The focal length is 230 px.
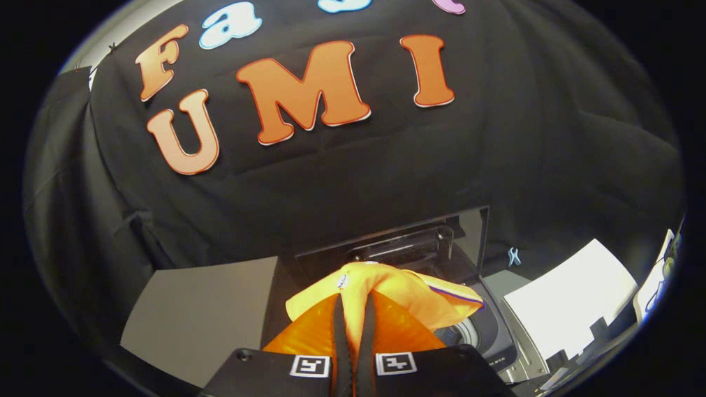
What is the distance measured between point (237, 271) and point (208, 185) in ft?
1.747

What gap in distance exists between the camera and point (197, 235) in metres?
0.824

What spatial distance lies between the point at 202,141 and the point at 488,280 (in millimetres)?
1598

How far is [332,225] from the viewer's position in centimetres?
83.5

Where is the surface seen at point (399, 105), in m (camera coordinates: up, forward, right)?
(0.337, 0.658, 0.147)

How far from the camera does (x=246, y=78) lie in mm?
541

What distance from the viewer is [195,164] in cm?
66.0

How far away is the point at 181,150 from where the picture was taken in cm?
62.5

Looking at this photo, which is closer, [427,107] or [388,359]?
[388,359]

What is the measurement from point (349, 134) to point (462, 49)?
0.572 metres

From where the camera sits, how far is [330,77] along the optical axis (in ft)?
1.913

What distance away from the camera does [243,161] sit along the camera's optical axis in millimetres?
678

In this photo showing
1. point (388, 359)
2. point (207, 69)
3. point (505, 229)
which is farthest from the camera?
point (505, 229)

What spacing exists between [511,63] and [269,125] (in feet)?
3.210

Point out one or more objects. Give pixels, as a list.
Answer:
- washing machine [494, 333]
- yellow garment [390, 291]
- grey panel [201, 319]

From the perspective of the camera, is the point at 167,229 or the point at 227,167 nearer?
the point at 227,167

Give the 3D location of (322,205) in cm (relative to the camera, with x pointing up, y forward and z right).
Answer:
(-2.8, 78.8, -10.6)

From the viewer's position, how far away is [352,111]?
644 millimetres
